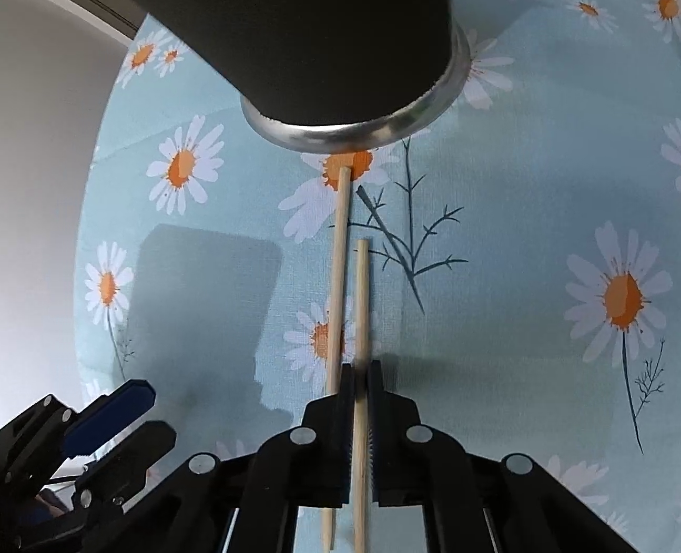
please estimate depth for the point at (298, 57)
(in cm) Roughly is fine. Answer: It's 8 cm away.
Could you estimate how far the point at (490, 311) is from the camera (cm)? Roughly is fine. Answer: I'd estimate 11 cm.
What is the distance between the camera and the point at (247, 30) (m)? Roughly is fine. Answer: Roughly 0.07 m.
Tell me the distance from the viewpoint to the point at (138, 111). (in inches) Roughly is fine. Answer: Maybe 7 in.
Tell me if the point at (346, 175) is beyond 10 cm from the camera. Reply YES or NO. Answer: YES
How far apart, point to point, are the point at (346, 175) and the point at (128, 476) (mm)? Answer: Close to 151 mm.
